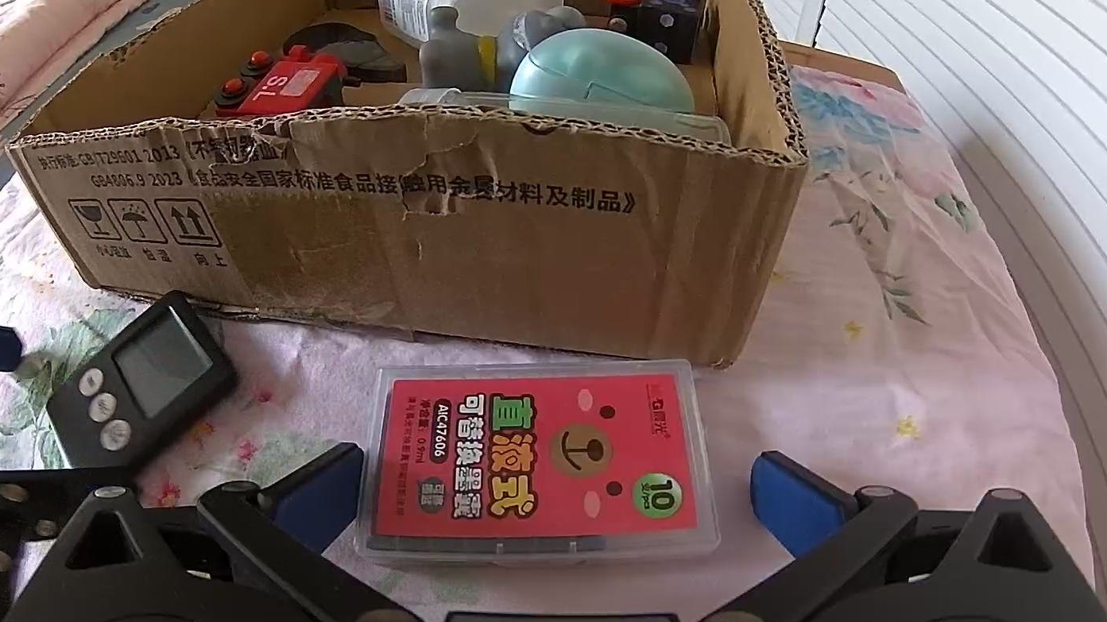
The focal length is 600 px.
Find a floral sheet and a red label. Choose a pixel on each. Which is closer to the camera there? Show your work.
Floral sheet: pixel (892, 361), depth ≈ 17.1 cm
Red label: pixel (588, 454), depth ≈ 14.3 cm
Depths: 14.3 < 17.1
Closer: red label
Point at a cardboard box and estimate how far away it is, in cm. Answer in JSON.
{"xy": [455, 222], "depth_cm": 13.5}
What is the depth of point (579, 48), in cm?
16.6
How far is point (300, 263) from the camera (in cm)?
15.5
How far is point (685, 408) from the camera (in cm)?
15.2
